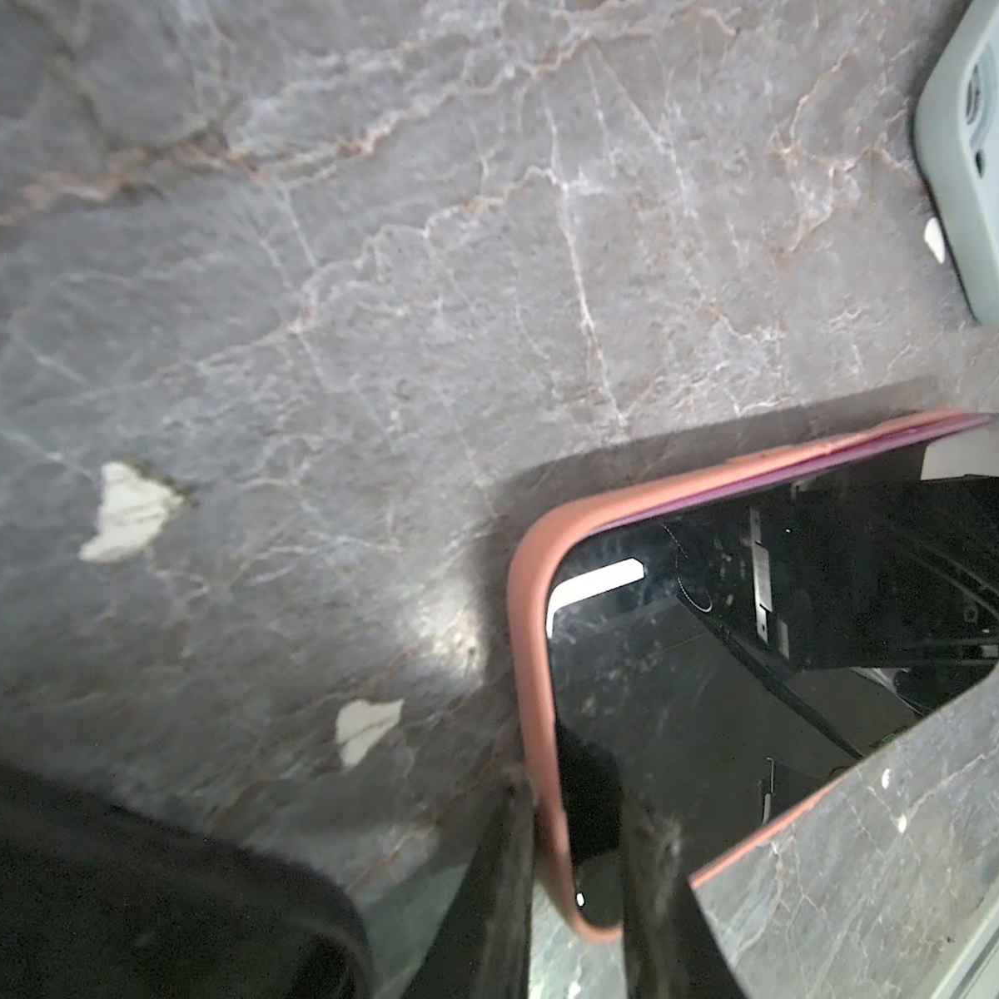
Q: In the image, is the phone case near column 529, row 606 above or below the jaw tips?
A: above
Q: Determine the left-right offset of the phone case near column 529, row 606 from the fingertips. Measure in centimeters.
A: 0.5 centimetres to the left
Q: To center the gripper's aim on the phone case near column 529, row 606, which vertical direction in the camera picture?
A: up
